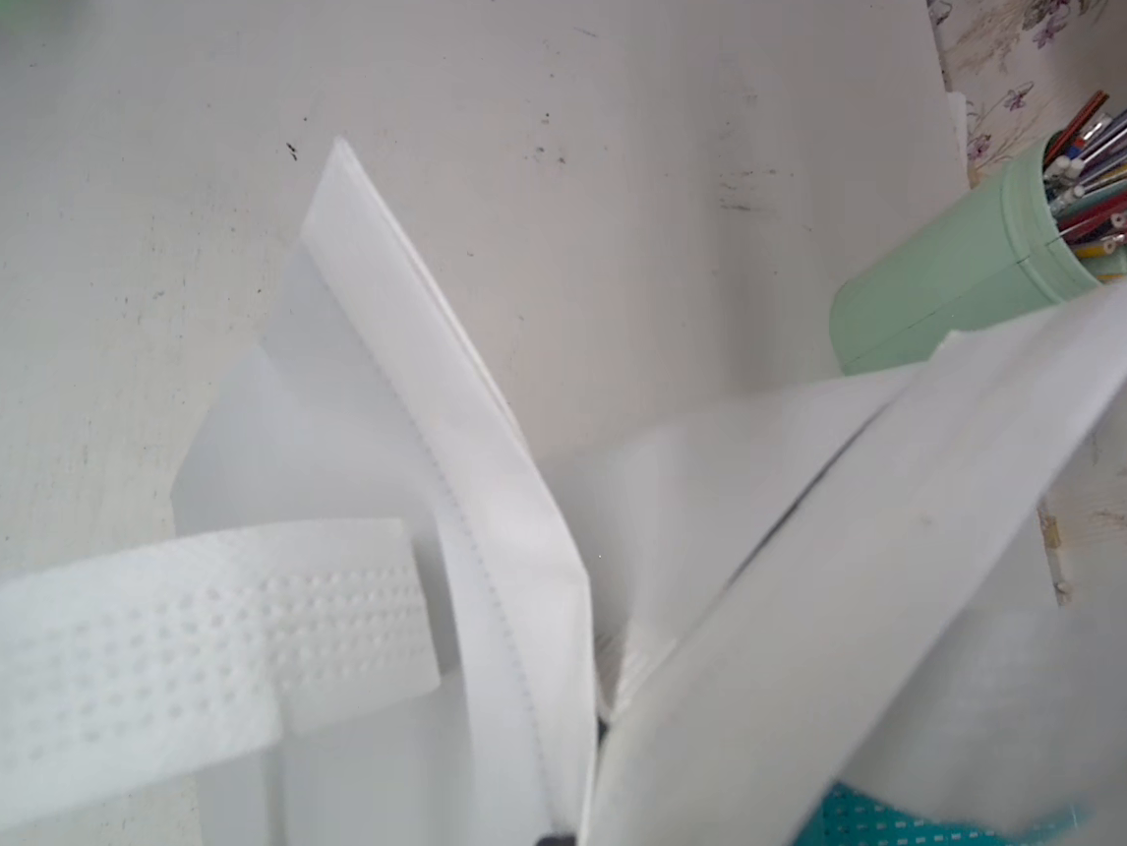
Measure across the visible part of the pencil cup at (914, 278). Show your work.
True size ≈ 14.7 cm
Endpoints: (831, 312), (1053, 222)
Size in the image = √((1053 - 831)² + (312 - 222)²) = 240 px
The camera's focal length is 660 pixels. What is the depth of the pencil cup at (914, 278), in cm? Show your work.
Depth = focal length × true size / size in the image = 660 × 14.7 / 240 = 40.4 cm
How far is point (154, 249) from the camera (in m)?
0.328
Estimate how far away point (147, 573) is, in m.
0.076
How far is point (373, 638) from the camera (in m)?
0.088
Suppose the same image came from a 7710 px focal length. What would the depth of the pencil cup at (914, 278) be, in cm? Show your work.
Depth = focal length × true size / size in the image = 7710 × 14.7 / 240 = 472.2 cm
